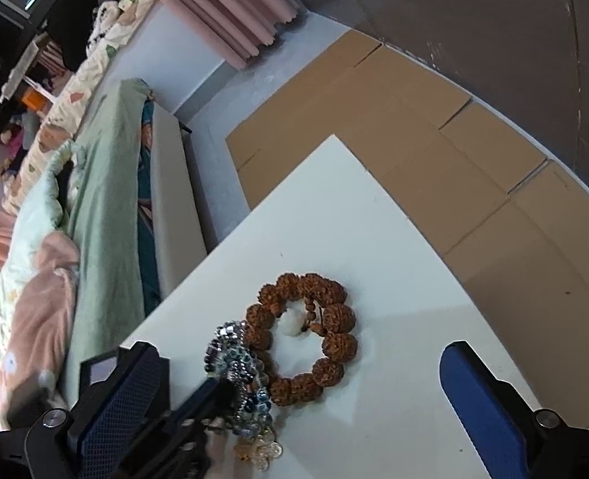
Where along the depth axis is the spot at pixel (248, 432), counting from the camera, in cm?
It's roughly 21.8 centimetres from the lens.
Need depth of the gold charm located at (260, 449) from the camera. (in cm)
It's 21.1 centimetres away.
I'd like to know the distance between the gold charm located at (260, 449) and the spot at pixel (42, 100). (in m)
It comes to 1.967 metres.
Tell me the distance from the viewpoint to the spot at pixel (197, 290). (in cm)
The camera is 32.5 centimetres from the spot at pixel (197, 290).
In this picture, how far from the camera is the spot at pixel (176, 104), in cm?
161.1 centimetres.
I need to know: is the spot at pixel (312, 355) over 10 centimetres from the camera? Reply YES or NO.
YES
